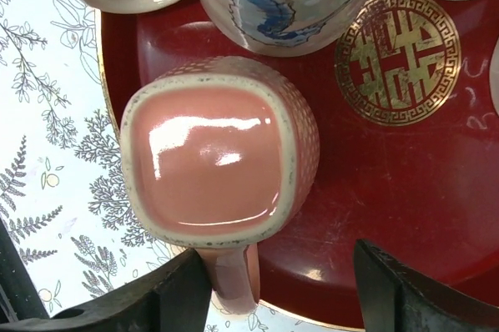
For someone facing the lens head-on, which arm, left or right, could reach the tray at (489, 208) without crossing their body?
Left
Should a rope on the tray at (489, 208) be pulled rightwards to centre it in the frame?
No
